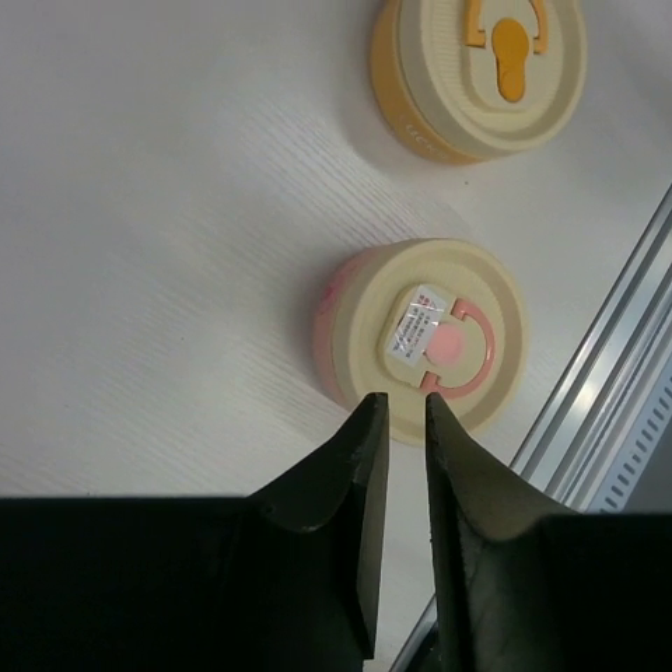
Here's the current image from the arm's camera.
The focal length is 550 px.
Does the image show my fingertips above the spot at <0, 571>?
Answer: Yes.
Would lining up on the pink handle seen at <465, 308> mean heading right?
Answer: Yes.
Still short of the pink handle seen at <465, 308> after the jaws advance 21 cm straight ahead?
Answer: No.
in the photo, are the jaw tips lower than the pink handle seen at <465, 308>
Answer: Yes.
